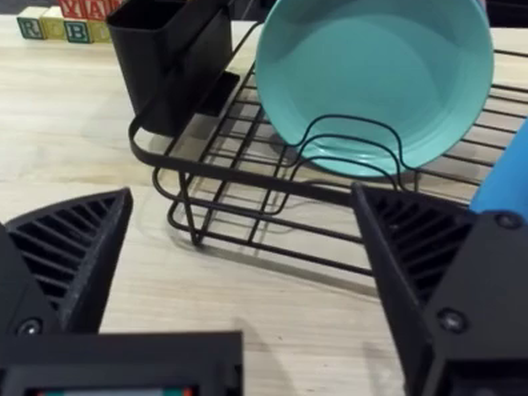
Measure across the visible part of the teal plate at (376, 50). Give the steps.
Real size ≈ 17.4 cm
Edges: (256, 64), (492, 64)
Apparent size = 492 − 256 = 236 px
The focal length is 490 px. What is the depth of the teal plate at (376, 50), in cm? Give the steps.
Distance from the camera = focal length × real size ÷ apparent size = 490 × 17.4 ÷ 236 = 36.1 cm
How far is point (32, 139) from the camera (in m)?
0.457
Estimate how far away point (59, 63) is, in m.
0.565
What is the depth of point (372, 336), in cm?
30.3
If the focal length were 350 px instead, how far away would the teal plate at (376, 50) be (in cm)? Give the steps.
Distance from the camera = focal length × real size ÷ apparent size = 350 × 17.4 ÷ 236 = 25.8 cm
